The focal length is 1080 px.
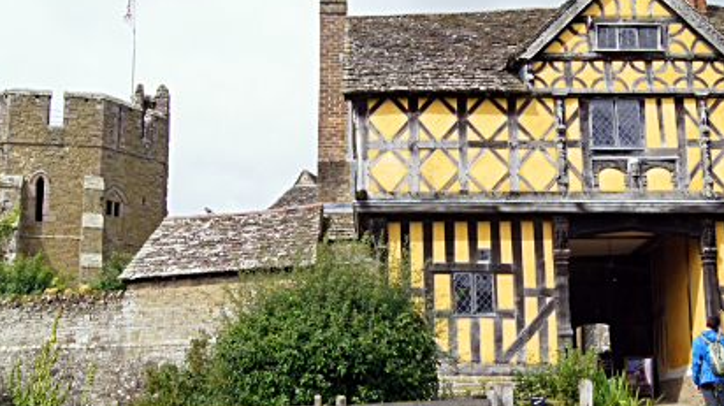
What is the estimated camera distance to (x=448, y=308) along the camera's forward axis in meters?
19.4

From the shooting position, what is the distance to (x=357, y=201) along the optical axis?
19.6m

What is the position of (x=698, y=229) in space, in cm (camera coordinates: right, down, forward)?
(625, 49, 1975)

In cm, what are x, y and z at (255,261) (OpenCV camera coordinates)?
(-203, 112, 2115)

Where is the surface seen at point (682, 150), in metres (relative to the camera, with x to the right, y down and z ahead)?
(6.03, -0.99, 20.01)

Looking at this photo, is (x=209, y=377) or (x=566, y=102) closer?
(x=209, y=377)

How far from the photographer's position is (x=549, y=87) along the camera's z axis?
797 inches

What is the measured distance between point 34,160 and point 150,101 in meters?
6.48

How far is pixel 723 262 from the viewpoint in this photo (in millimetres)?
19681

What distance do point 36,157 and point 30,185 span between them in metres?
1.10

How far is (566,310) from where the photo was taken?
19383 millimetres

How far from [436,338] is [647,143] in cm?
589

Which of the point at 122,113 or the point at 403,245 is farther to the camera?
the point at 122,113

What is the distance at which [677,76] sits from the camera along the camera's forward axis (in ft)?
66.4

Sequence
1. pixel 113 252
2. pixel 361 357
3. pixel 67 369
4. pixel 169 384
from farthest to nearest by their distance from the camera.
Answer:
pixel 113 252
pixel 67 369
pixel 169 384
pixel 361 357

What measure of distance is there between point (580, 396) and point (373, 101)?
789cm

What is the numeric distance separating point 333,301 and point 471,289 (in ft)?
16.7

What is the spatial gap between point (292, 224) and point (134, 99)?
84.7 ft

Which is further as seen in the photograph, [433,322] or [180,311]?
[180,311]

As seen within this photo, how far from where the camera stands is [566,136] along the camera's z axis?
20.2 metres

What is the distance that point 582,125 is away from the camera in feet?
66.3

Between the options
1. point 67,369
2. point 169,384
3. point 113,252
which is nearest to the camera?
point 169,384

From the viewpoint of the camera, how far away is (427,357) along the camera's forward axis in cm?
1539
